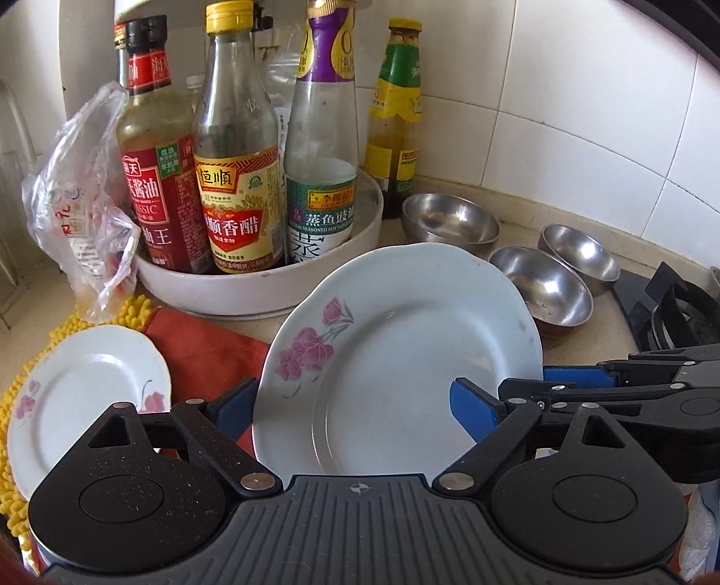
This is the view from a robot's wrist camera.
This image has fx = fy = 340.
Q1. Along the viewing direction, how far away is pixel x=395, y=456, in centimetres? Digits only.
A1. 14.3

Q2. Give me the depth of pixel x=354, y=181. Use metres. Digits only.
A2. 0.258

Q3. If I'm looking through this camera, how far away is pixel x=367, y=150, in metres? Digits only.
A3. 0.394

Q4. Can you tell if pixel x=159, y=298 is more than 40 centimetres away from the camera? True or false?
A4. false

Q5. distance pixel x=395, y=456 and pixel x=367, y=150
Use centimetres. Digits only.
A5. 36.3

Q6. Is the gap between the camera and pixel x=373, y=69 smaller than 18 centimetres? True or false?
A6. false

